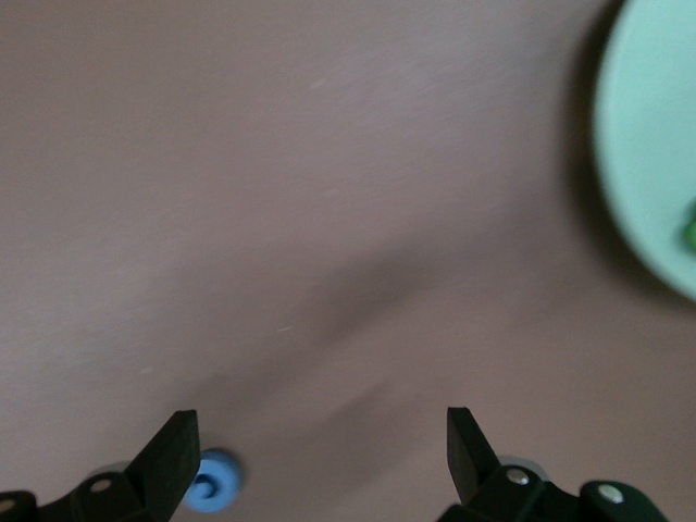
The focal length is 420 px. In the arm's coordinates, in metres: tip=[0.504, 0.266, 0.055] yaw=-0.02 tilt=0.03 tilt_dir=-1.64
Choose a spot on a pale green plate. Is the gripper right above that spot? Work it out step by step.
Pale green plate: at (646, 86)
Going straight down, the gripper lands at: (329, 358)
Offset right in the image ≈ 0.158 m
Offset up in the image ≈ 0.136 m
Image right, in the arm's axes = (cos(yaw), sin(yaw)) = (cos(-0.02), sin(-0.02)) = (1.000, -0.020)
Image up, in the arm's axes = (-sin(yaw), cos(yaw)) = (0.020, 1.000)
Move = offset right × image right + offset up × image up = 0.158 × (1.000, -0.020) + 0.136 × (0.020, 1.000) = (0.161, 0.133) m
Goal = tip + move = (0.504, 0.266) + (0.161, 0.133) = (0.665, 0.399) m
Length of the move = √(0.161² + 0.133²) = 0.209 m
Lined up (within 0.02 m)? 0.209 ≥ 0.02, so no
